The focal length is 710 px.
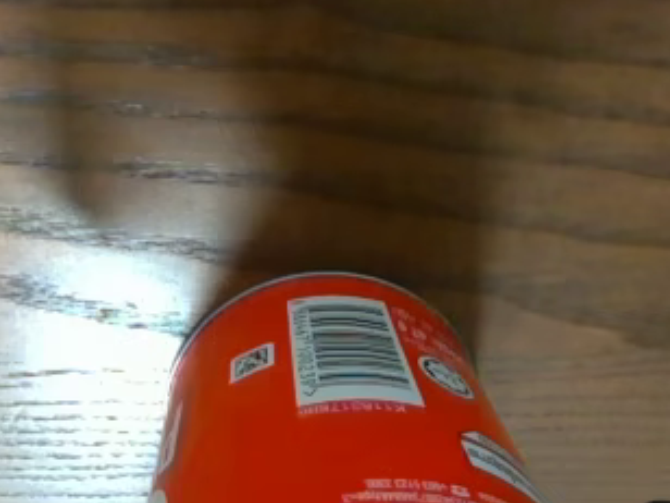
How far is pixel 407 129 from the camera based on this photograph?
5.24 inches

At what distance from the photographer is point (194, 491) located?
0.095 metres

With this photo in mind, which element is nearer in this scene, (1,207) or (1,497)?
(1,207)

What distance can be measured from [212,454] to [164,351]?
4.7 centimetres

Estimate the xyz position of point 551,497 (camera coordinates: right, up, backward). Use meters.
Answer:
(0.051, -0.058, -0.167)

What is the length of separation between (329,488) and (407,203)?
65 millimetres

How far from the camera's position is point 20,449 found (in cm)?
14.8

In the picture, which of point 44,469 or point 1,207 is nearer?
point 1,207

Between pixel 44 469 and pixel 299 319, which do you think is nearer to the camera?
pixel 299 319

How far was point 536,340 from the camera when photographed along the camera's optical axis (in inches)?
5.95

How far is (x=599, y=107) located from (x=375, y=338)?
6.1 cm

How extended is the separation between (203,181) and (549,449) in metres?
0.098

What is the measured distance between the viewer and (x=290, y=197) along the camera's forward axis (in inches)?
5.31

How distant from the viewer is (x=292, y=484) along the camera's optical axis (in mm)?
89

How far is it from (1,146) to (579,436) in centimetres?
13.5

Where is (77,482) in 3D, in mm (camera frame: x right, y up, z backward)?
(-58, -51, -152)

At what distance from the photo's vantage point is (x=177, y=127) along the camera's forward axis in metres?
0.128

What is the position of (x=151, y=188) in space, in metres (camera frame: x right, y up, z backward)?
(-0.035, 0.012, -0.132)

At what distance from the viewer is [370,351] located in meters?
0.116

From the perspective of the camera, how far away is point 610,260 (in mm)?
146
